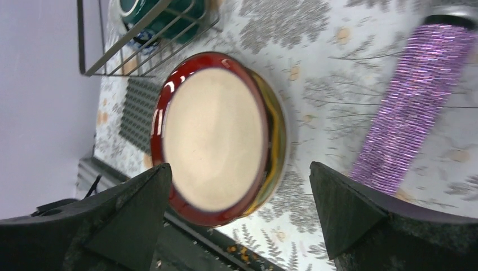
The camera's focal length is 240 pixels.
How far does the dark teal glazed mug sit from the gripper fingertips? It's 26.0 cm.
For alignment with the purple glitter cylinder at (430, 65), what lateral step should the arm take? 13.5 cm to the right or so.
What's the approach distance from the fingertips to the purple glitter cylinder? About 6.8 cm.
